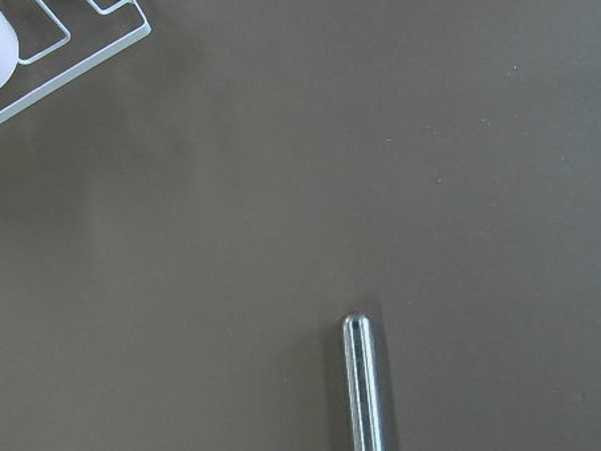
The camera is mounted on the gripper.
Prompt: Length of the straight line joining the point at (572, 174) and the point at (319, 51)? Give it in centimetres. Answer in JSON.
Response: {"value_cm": 21.7}

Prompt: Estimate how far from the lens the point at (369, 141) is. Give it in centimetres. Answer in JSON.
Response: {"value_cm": 48.2}

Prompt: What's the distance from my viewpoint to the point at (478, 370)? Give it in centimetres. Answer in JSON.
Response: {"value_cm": 46.0}

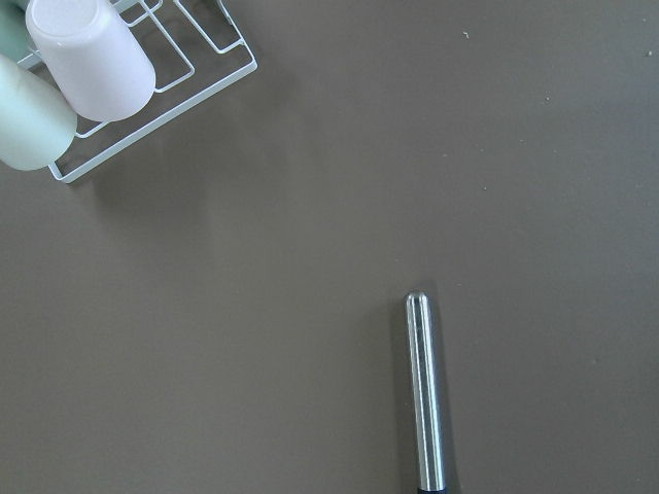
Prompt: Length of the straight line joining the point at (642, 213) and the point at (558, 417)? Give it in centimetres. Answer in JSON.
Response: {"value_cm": 20.7}

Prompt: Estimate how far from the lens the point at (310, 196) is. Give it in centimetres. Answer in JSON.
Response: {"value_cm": 46.9}

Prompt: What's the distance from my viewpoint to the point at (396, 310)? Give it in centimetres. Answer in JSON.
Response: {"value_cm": 45.5}

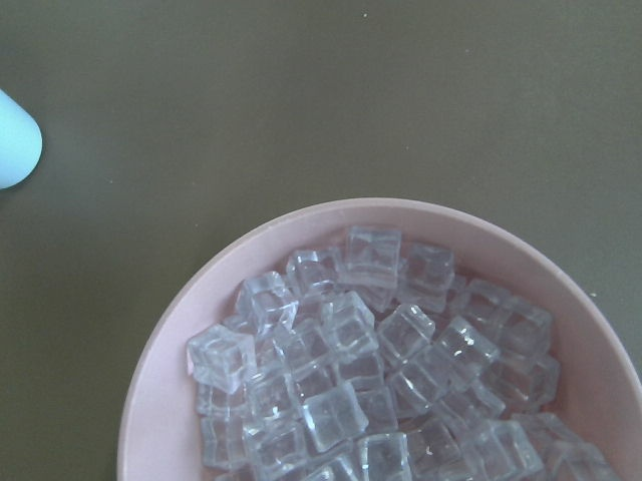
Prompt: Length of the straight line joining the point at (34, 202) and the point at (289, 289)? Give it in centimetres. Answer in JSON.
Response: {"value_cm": 19.9}

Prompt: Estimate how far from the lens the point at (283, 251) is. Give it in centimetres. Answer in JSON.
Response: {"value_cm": 21.5}

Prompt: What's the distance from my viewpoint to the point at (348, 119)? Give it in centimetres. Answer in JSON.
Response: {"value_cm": 29.8}

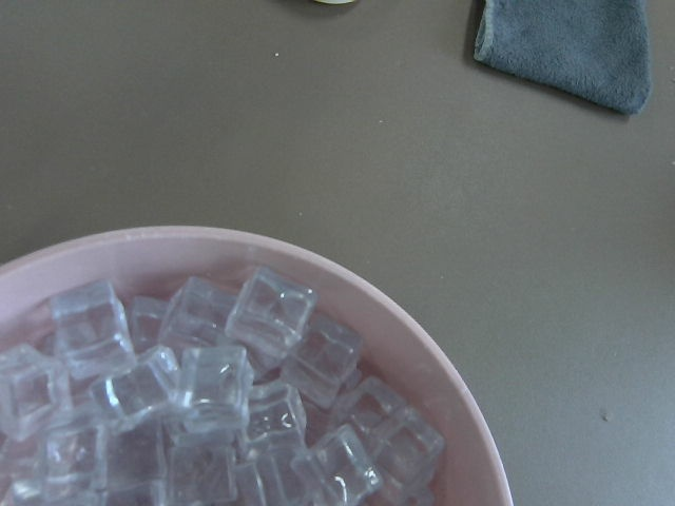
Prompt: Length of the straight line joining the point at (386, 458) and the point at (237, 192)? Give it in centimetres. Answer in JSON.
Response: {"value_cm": 15.2}

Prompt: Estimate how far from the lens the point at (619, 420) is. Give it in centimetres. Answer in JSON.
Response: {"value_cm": 27.7}

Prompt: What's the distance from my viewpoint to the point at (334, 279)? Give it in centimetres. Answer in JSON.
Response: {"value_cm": 17.5}

